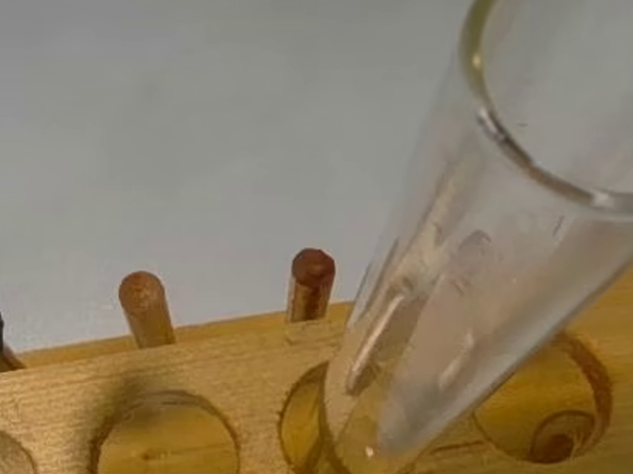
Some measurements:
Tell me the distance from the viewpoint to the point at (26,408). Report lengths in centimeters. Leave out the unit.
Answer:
15
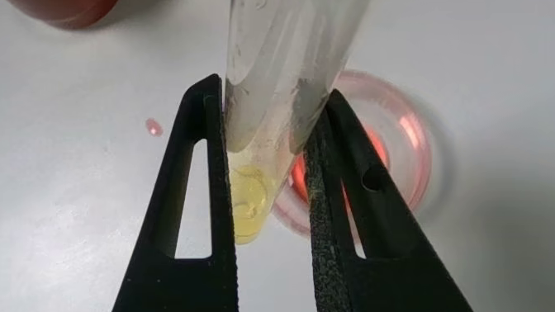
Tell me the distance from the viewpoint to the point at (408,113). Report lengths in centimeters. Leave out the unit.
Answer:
32
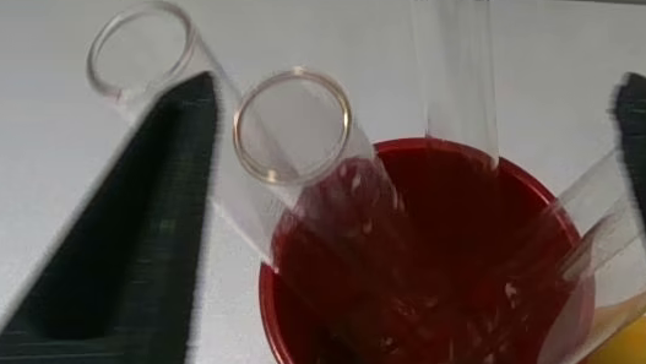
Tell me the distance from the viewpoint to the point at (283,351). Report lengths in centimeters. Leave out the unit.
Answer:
19
